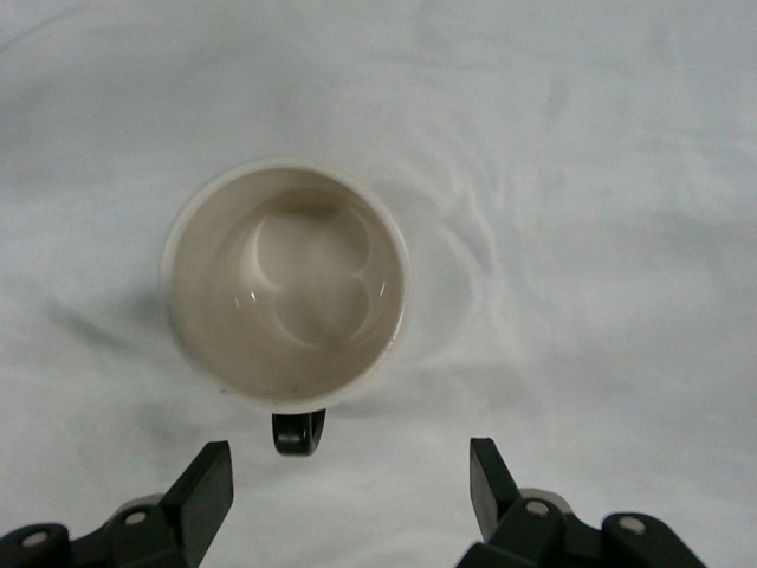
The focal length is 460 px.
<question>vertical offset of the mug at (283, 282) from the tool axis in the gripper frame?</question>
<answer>The TCP, moving up or down in gripper coordinates to center on the mug at (283, 282), needs to go 5.2 cm up.</answer>
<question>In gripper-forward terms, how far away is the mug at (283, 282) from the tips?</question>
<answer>To be level with the mug at (283, 282), the gripper must still advance 8.7 cm.</answer>
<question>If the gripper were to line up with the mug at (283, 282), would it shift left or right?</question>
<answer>To reach the mug at (283, 282), the hand has to go left.</answer>
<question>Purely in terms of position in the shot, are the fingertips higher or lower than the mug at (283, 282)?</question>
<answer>In the shot, the fingertips appear lower than the mug at (283, 282).</answer>
